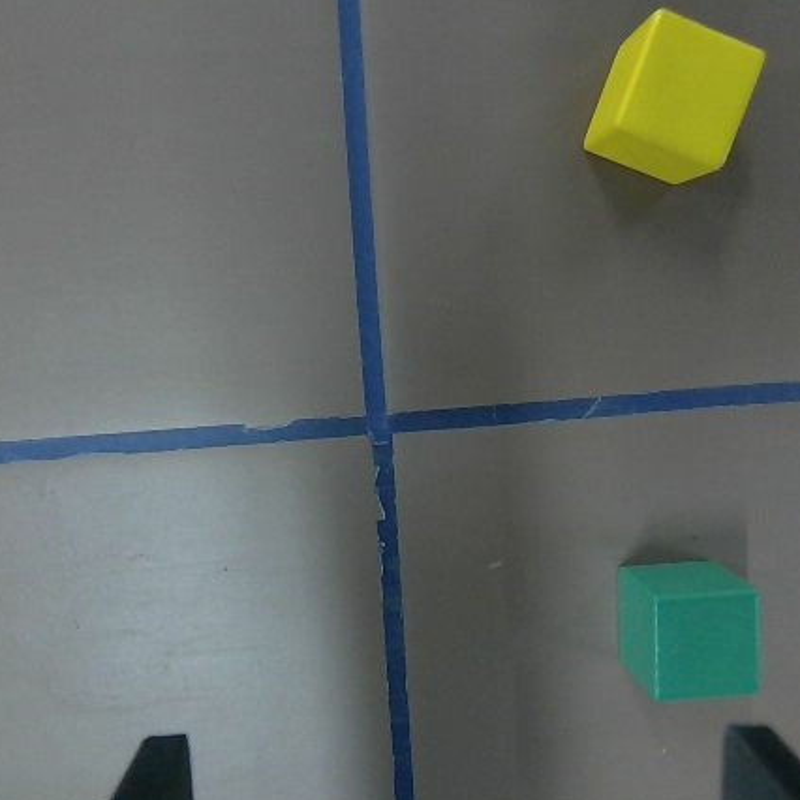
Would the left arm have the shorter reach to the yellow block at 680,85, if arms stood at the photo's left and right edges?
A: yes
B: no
B: no

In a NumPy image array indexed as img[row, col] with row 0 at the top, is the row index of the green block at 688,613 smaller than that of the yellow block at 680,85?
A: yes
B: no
B: no

